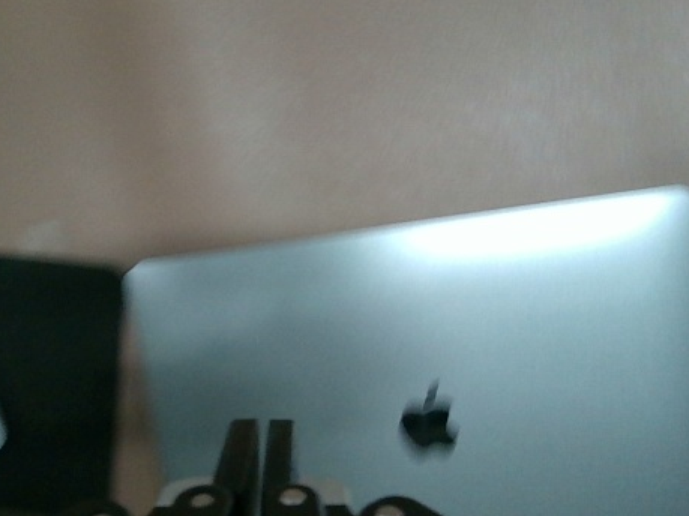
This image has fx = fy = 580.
(1) 21 centimetres: is the spot at pixel (643,225) farther than that from the camera?
Solution: Yes.
(2) How much distance separates the camera from the spot at pixel (36,126)? Measure in centimeters.
Solution: 31.3 centimetres.
(3) What distance is the spot at pixel (198,36) from the camera at? Measure in centimeters.
Solution: 30.6 centimetres.
(4) Is the gap between the camera and the spot at pixel (452,425) smaller than 20 centimetres?
Solution: No.
(5) Judge whether the spot at pixel (379,90) lies more than 69 centimetres away from the camera.
Solution: No.
(6) Please determine how far apart the spot at pixel (643,225) and the spot at pixel (198,36) are. Measure in centimeters.
Solution: 25.5 centimetres.
(7) Depth to the spot at pixel (332,495), please. Measure in centimeters.
Solution: 31.0 centimetres.
